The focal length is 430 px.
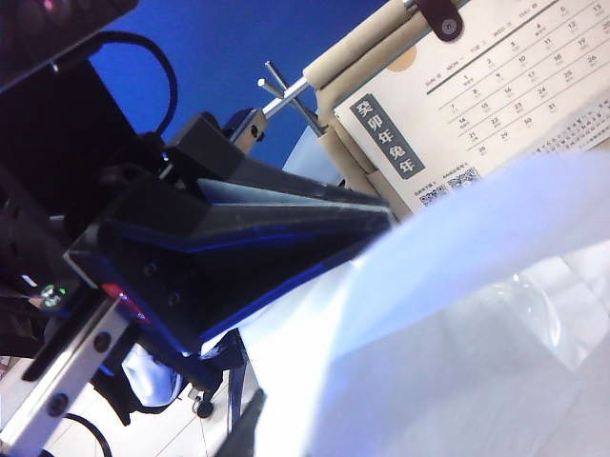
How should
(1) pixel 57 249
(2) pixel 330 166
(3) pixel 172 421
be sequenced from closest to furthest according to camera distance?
(1) pixel 57 249 < (2) pixel 330 166 < (3) pixel 172 421

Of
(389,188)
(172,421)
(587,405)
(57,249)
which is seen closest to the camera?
(57,249)

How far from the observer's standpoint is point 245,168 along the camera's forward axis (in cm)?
17.1

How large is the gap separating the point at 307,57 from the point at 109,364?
1.160 ft

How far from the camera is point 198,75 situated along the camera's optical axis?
401 mm

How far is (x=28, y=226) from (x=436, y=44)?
222 millimetres

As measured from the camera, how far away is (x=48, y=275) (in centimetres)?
16.9

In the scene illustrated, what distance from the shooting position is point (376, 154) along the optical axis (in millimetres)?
283

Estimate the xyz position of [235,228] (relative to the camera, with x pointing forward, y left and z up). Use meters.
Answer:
(0.144, 0.025, 0.000)

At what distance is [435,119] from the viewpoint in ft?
0.87

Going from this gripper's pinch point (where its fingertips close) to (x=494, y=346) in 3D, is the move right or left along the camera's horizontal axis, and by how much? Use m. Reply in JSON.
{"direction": "right", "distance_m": 0.108}

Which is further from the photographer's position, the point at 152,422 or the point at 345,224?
the point at 152,422

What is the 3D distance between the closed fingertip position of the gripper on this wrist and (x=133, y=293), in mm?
65

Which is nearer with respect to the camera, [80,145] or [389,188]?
[80,145]

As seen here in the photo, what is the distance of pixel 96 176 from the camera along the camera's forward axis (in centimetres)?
15.4

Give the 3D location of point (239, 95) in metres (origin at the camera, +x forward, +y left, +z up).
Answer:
(0.420, 0.068, 0.127)

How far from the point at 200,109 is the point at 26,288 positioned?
27.1 cm

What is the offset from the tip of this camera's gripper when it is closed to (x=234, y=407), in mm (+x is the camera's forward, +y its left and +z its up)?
(1096, 198, -459)

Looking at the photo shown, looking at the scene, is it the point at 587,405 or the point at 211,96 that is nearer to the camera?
the point at 587,405

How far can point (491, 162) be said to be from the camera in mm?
269

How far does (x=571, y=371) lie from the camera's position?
0.22 meters

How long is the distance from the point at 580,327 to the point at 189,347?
0.20m

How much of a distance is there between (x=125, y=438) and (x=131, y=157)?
1926 mm

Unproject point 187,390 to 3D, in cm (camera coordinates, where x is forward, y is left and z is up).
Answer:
(161.8, 45.8, -60.9)

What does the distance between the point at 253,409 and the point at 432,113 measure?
0.731 ft

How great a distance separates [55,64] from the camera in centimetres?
12.1

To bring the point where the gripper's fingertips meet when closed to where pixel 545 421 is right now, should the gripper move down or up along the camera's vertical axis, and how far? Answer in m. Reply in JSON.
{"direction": "down", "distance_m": 0.056}
